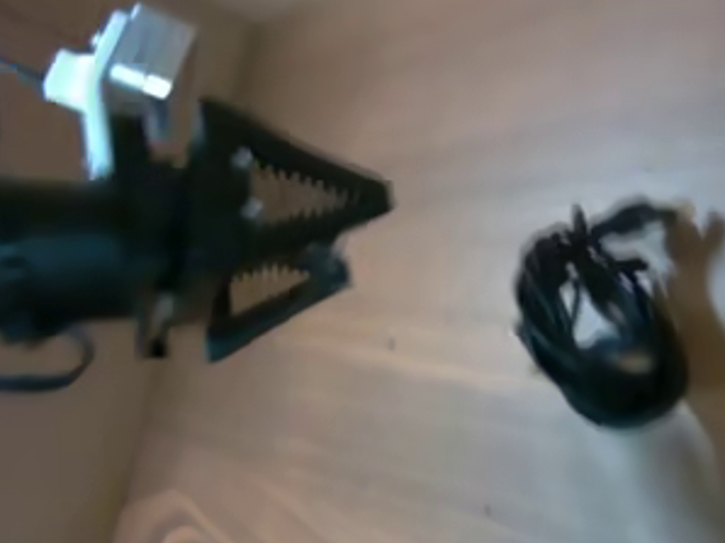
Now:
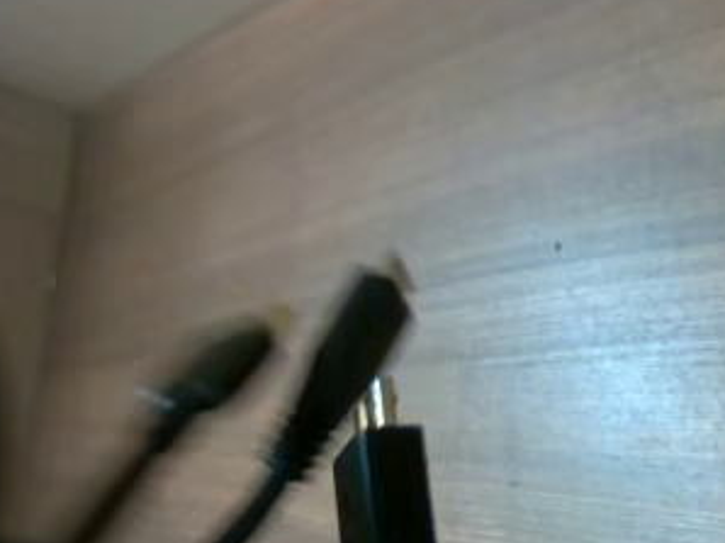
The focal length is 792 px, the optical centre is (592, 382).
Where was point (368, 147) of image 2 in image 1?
[504, 72]
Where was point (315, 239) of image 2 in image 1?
[448, 144]
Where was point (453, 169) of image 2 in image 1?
[572, 95]
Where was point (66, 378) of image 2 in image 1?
hidden
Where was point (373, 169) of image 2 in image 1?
[506, 90]
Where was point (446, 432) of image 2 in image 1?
hidden
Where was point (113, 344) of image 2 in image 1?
hidden
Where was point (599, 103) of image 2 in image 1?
[698, 52]
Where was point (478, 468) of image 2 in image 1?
hidden
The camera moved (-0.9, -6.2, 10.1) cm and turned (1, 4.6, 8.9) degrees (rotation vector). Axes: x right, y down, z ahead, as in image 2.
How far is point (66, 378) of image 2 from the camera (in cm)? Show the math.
Match in image 1: hidden, so can't triangulate
Depth by eye ≈ 75.8 cm
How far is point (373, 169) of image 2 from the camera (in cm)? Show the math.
Match in image 1: (506, 90)
Lens distortion: small
With the camera's turn undone = (506, 90) rotated by (-1, -4.6, -8.9) degrees = (398, 123)
Disparity in y = 123 - 169 = -46 px
Pixels from centre = 123 - 382 = -259 px
Depth = (focal length · move down - pixels from centre · move ahead) / disparity = (792 · (-6.2) - (-259) · 10.1) / (-46) = (-4910.4 - (-2615.9)) / (-46) = -2294.5 / (-46) = 49.9 cm
